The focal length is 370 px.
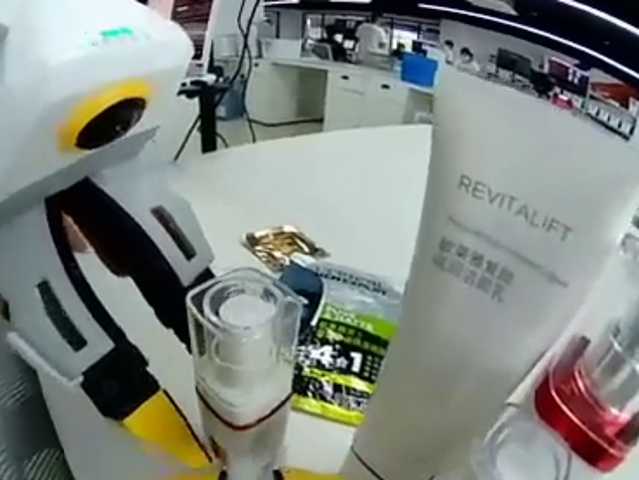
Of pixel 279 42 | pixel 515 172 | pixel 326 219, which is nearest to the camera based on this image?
pixel 515 172

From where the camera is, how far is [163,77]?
84mm

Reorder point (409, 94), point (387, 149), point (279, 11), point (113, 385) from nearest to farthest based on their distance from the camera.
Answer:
point (113, 385) → point (387, 149) → point (409, 94) → point (279, 11)

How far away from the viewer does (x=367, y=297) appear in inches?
11.78

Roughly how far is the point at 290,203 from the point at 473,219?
1.188ft

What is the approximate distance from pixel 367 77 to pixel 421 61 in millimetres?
464

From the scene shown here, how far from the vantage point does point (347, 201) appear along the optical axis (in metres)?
0.463

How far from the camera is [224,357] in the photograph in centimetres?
9.3

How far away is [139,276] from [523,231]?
0.456 feet

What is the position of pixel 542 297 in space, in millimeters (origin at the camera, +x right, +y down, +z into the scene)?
(58, 11, 80)

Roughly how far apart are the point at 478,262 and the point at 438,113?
40 mm

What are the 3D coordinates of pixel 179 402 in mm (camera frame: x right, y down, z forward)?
(-82, 96, 189)

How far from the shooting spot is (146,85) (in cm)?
8.0

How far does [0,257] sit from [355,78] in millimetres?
2924

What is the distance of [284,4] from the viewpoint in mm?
4848

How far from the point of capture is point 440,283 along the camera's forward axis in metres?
0.099

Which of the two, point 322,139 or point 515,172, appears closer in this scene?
point 515,172

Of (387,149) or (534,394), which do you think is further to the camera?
(387,149)

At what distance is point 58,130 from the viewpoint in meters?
0.068

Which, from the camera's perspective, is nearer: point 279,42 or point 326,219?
point 326,219

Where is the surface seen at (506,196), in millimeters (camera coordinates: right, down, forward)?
(47, -12, 83)

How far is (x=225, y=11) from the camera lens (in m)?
3.328

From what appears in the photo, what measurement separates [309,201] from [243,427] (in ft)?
1.192
